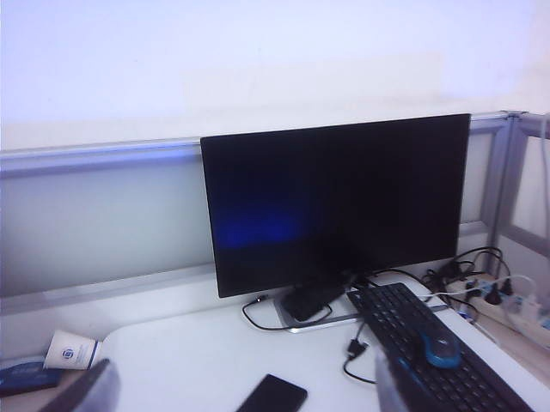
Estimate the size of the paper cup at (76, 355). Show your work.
Real size ≈ 8.6 cm
Opposite edges: (49, 348), (95, 361)
Size in the image = sqrt((95 - 49)^2 + (361 - 348)^2) = 48 px
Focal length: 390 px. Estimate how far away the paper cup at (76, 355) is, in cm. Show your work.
Depth = focal length * real size / size in the image = 390 * 8.6 / 48 = 69.9 cm
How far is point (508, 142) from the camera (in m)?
0.961
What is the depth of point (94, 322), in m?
0.806
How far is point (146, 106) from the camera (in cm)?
74.6
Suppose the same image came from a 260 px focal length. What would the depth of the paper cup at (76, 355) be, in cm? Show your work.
Depth = focal length * real size / size in the image = 260 * 8.6 / 48 = 46.6 cm
